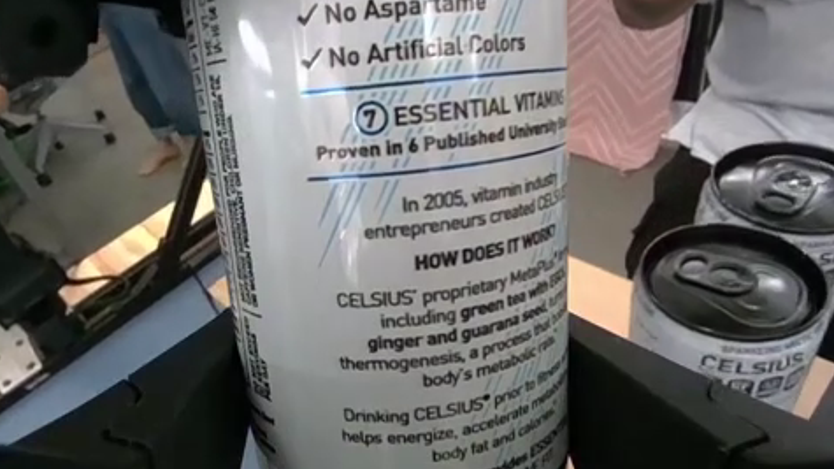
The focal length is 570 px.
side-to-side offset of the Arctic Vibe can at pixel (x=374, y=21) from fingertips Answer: 0.7 cm to the left.
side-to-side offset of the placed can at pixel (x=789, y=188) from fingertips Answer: 18.4 cm to the right.
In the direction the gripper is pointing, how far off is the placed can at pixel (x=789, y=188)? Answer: 14.5 cm.
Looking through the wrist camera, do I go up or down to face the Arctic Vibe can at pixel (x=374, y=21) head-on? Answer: Up.
